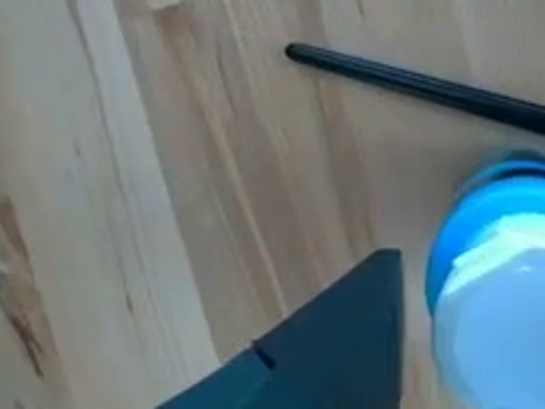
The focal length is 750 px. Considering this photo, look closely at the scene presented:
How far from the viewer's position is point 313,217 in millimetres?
206

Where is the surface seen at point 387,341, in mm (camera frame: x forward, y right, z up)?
(88, 14, -16)

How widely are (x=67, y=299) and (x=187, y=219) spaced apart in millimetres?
42

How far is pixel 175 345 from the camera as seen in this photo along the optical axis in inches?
8.82

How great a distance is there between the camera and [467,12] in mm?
185

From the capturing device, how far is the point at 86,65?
218mm

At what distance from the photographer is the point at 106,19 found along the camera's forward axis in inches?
8.44

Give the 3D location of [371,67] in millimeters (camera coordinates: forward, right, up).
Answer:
(193, 25, 35)

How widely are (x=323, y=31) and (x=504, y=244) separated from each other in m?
0.114

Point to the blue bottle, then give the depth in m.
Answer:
(525, 286), 0.093 m

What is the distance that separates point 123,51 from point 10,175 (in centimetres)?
4.7

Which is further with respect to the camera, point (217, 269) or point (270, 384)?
point (217, 269)

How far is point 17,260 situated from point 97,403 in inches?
1.80

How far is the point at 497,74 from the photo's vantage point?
0.185m

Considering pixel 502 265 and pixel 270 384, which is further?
pixel 502 265

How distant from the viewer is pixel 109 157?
22.1 cm

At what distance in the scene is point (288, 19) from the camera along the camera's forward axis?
19.9 centimetres

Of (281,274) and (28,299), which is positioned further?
(28,299)
